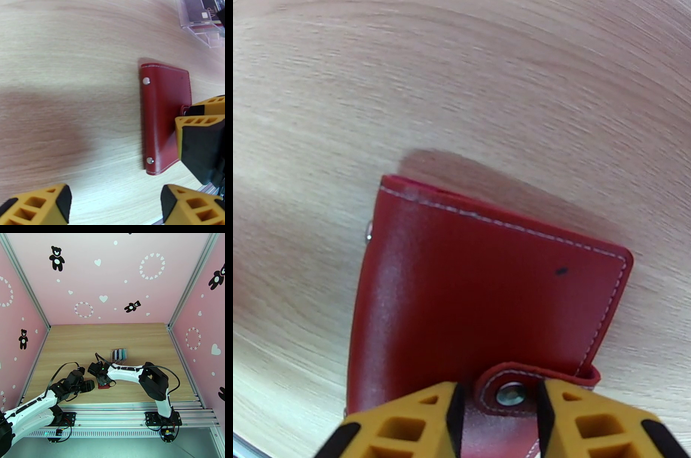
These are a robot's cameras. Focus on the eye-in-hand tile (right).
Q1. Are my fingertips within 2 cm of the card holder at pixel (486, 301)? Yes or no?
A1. no

